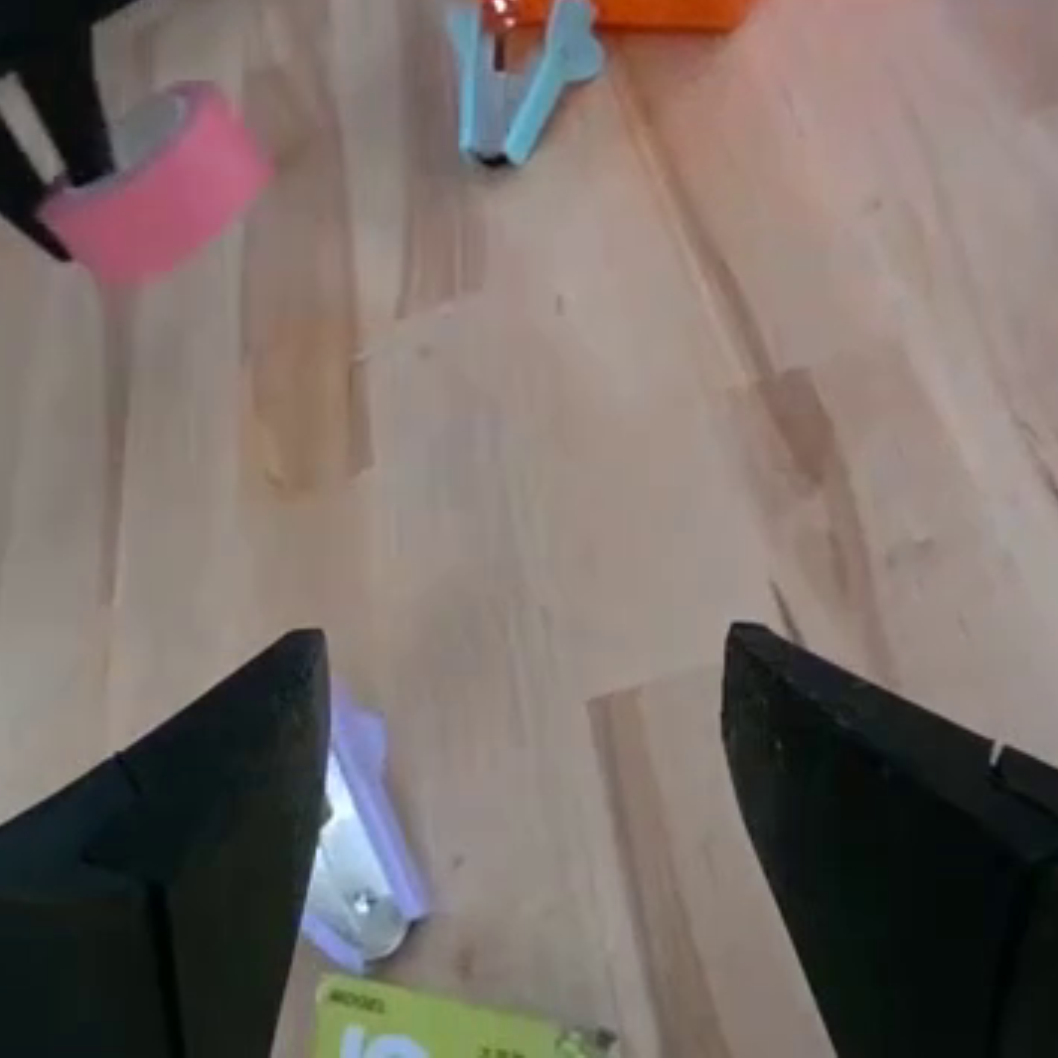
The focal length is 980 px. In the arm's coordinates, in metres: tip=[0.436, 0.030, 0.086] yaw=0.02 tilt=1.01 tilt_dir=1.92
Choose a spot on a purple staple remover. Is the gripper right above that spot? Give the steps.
Purple staple remover: pixel (371, 883)
Where the gripper would land: (739, 861)
Offset right in the image ≈ -0.069 m
Offset up in the image ≈ 0.000 m
Image right, in the arm's axes = (cos(yaw), sin(yaw)) = (cos(0.02), sin(0.02)) = (1.000, 0.020)
Image up, in the arm's axes = (-sin(yaw), cos(yaw)) = (-0.020, 1.000)
Move = offset right · image right + offset up · image up = -0.069 · (1.000, 0.020) + 0.000 · (-0.020, 1.000) = (-0.069, -0.001) m
Target = tip + move = (0.436, 0.030) + (-0.069, -0.001) = (0.367, 0.029) m
Distance to move = √((-0.069)² + (-0.001)²) = 0.069 m
Lined up (within 0.02 m)? 0.069 ≥ 0.02, so no
